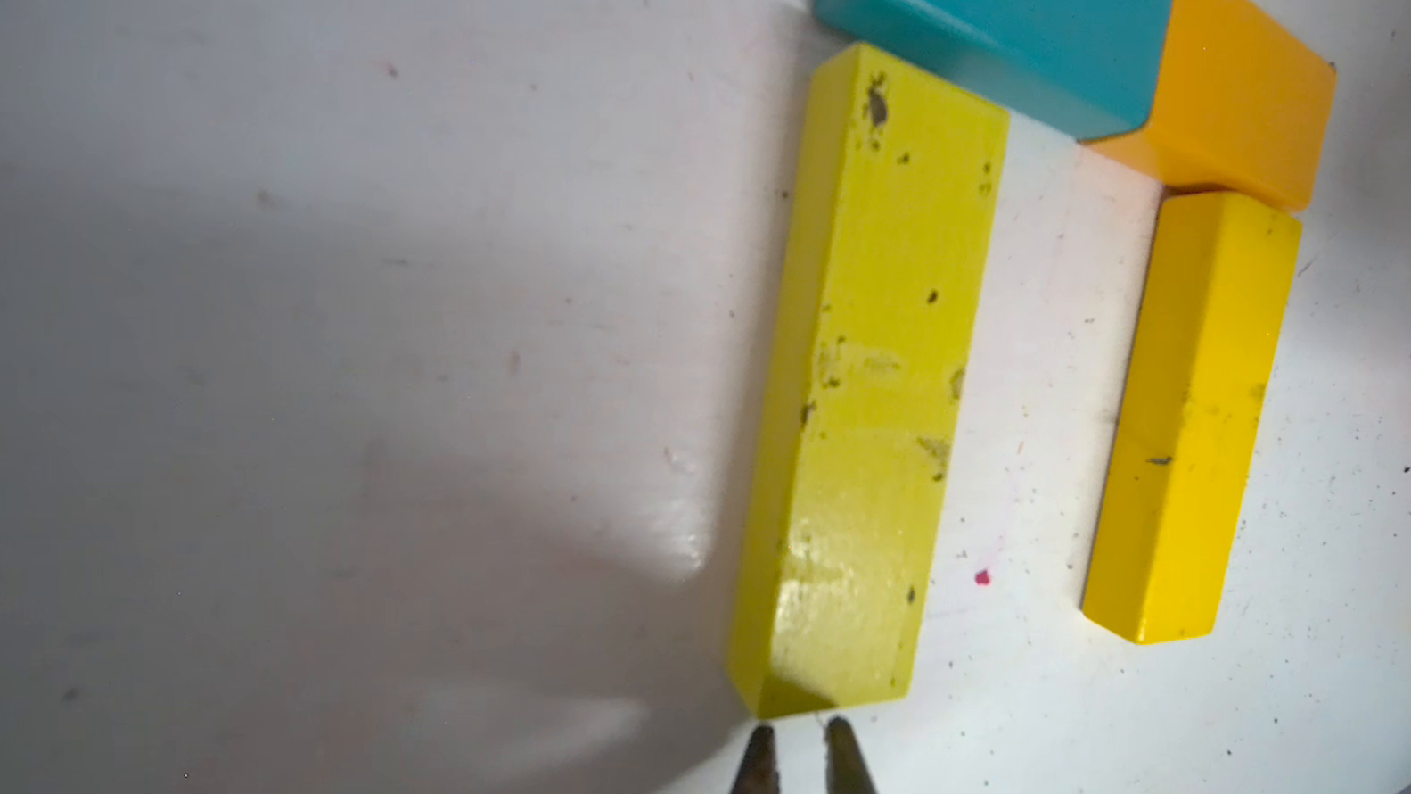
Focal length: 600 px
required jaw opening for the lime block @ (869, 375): 3cm
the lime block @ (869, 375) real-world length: 9cm
